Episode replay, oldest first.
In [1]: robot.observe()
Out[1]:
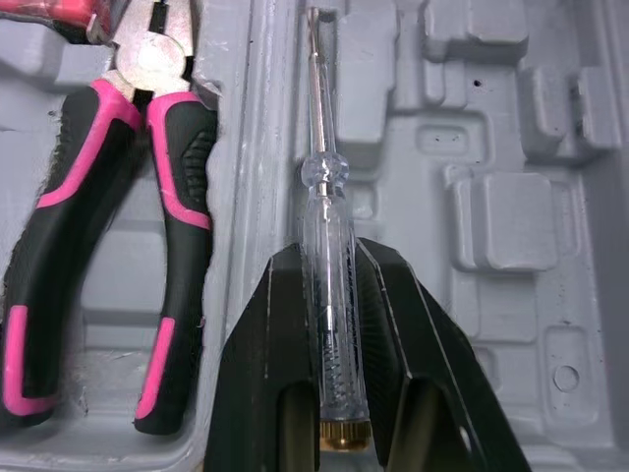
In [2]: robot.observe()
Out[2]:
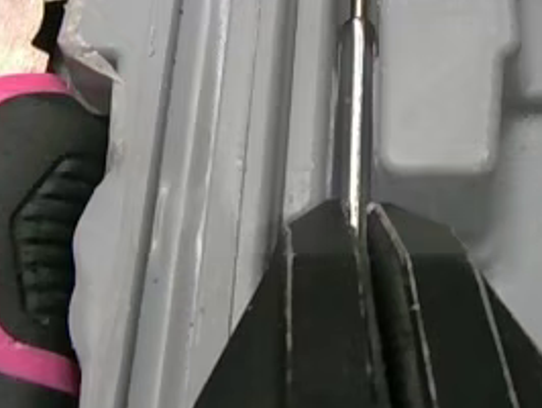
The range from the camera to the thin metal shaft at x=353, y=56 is 113mm.
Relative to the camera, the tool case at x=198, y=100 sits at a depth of 106mm.
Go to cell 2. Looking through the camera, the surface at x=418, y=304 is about 72mm away.
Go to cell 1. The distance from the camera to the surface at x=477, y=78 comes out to 137mm.
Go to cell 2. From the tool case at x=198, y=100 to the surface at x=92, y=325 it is 32mm.
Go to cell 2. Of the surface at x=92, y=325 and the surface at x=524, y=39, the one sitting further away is the surface at x=524, y=39.
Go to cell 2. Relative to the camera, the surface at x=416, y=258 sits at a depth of 82mm.
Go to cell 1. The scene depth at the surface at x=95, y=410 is 111mm.
